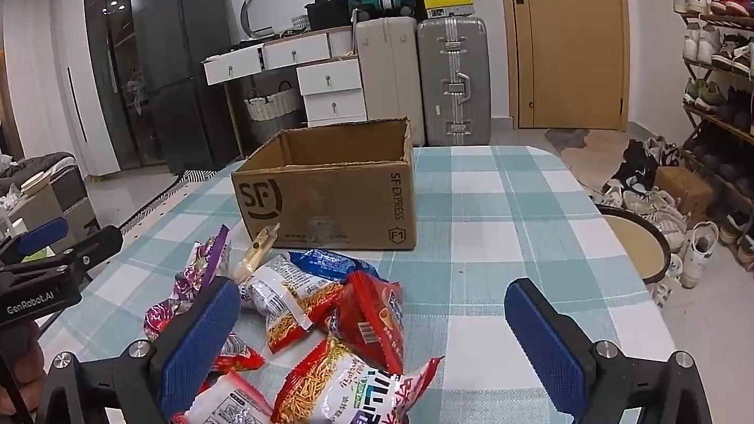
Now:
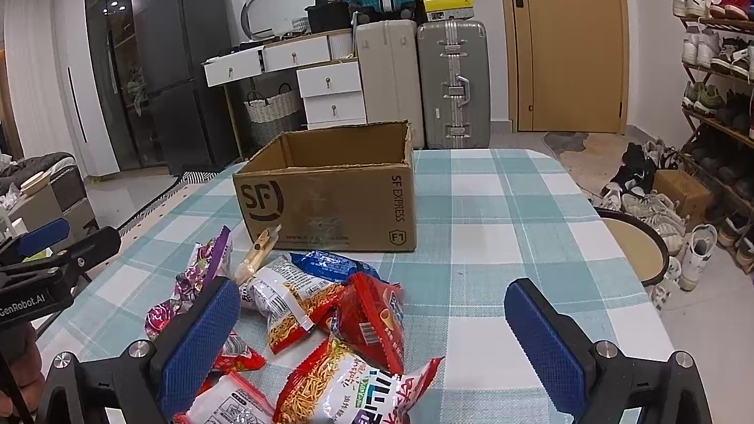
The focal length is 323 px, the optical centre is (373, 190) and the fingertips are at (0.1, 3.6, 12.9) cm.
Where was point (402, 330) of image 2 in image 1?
[401, 329]
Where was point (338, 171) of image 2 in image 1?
[337, 169]
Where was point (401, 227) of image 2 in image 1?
[400, 225]
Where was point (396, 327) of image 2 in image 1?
[396, 326]
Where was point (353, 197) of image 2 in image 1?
[353, 195]
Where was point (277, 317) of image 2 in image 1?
[276, 317]
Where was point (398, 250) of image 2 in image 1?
[398, 248]
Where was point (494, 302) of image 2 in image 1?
[494, 301]
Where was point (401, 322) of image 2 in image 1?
[400, 321]
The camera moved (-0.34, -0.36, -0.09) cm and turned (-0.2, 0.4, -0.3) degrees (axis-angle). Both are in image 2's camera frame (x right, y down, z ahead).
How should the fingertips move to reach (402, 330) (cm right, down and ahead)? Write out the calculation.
Same point in image 1: (401, 329)
Lens distortion: small
With the camera's turn undone = (401, 329) rotated by (0.2, -0.4, 0.3) degrees = (398, 328)
Parallax in x = 398 − 402 = -4 px, too small to triangulate
Depth ≈ 25.3 cm
Right of the camera ≈ 2.5 cm
Down from the camera ≈ 11.8 cm
From the fingertips = (right, down, depth) − fingertips = (2.5, 11.8, 25.3) − (0.1, 3.6, 12.9) = (2.4, 8.2, 12.4) cm
Between the fingers? no
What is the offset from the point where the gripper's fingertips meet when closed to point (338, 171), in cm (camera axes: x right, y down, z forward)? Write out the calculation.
Same point in image 1: (337, 169)
Lens distortion: small
With the camera's turn undone = (337, 169) rotated by (0.2, -0.4, 0.3) degrees = (335, 168)
Parallax in x = 335 − 338 = -3 px, too small to triangulate
Depth ≈ 34.6 cm
Right of the camera = (x − centre x) × depth / focal length = (338 − 373) × 34.6 / 323 = -3.7 cm
Down from the camera = (y − centre y) × depth / focal length = (171 − 190) × 34.6 / 323 = -2.0 cm
From the fingertips = (right, down, depth) − fingertips = (-3.7, -2.0, 34.6) − (0.1, 3.6, 12.9) = (-3.8, -5.6, 21.7) cm
Between the fingers? no
